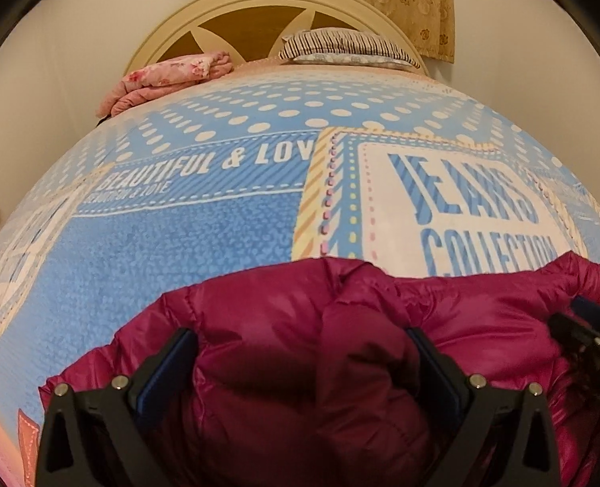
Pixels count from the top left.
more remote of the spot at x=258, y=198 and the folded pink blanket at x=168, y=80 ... folded pink blanket at x=168, y=80
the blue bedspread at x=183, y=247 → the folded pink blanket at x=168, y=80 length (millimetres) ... 878
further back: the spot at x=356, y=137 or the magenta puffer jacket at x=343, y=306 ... spot at x=356, y=137
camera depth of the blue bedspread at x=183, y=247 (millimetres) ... 149
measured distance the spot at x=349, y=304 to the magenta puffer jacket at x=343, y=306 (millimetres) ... 3
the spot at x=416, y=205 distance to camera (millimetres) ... 165
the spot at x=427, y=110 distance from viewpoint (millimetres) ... 353
